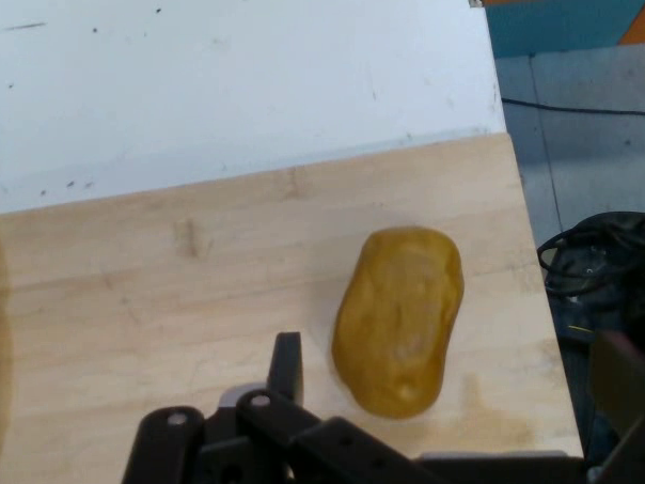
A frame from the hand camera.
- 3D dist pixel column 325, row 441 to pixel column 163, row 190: 29 cm
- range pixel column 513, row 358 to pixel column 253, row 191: 17 cm
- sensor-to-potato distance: 30 cm
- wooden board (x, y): column 172, row 293
